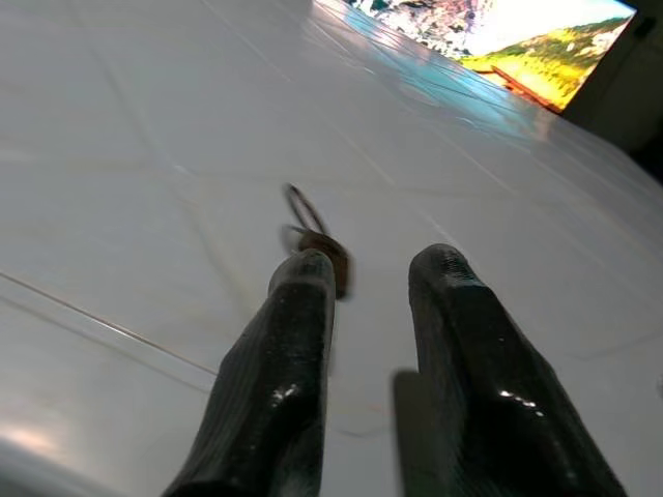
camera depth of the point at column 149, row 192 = 5.2 inches.
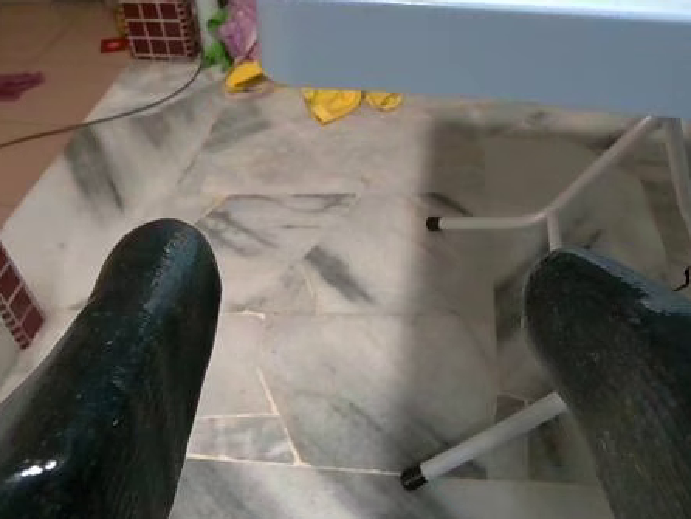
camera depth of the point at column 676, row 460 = 2.6 inches.
